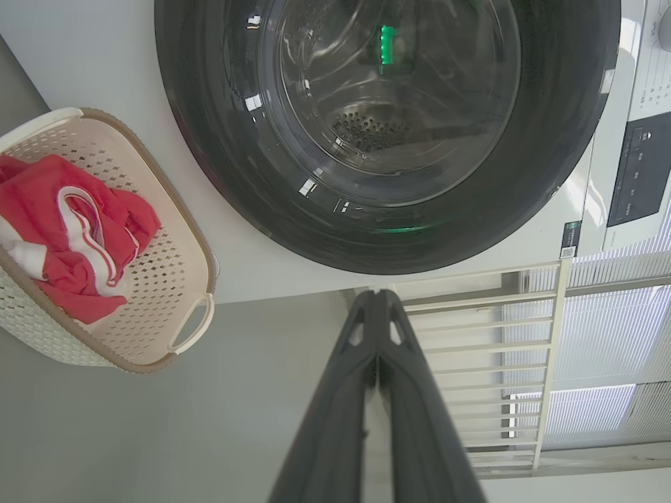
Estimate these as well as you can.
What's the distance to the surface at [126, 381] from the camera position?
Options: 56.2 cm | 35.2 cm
56.2 cm
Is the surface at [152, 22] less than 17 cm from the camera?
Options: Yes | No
No
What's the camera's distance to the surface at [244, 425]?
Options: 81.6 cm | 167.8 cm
81.6 cm
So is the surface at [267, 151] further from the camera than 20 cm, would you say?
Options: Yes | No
Yes
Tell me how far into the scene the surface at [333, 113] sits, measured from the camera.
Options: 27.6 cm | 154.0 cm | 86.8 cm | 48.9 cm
48.9 cm
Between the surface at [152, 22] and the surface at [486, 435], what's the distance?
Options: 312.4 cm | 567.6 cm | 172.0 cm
312.4 cm
